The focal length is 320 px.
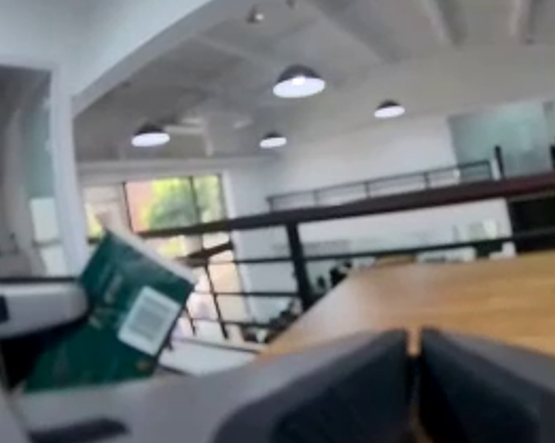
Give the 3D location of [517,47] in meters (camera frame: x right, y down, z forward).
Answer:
(4.174, -3.232, 4.124)

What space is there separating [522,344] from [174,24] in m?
2.243

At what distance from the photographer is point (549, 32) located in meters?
3.672

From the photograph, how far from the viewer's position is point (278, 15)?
14.035 ft

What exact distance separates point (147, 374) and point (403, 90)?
6574 mm

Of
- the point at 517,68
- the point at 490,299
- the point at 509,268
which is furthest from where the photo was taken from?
the point at 517,68

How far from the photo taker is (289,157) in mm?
7558

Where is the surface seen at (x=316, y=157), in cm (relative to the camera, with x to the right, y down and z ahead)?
(83.1, -141.8, 716.2)

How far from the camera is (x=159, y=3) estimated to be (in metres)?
1.906

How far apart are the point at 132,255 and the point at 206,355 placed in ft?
7.090

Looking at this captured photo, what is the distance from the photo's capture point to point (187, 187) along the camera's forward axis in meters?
7.796

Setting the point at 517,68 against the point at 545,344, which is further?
the point at 517,68

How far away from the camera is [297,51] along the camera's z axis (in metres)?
5.575

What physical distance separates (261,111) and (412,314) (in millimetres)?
7326

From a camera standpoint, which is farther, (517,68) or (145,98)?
(145,98)

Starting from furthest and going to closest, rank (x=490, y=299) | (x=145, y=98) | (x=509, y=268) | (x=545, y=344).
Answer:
(x=145, y=98) > (x=509, y=268) > (x=490, y=299) > (x=545, y=344)

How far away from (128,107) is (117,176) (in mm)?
1376

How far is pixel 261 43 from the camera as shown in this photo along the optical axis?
518.1cm

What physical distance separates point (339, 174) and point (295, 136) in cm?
140.2

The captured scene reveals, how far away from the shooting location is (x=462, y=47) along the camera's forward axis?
15.722 ft

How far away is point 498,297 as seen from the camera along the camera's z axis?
59.5 centimetres

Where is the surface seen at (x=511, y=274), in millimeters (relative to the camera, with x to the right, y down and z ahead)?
(587, 161, 677)

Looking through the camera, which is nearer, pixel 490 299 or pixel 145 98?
pixel 490 299
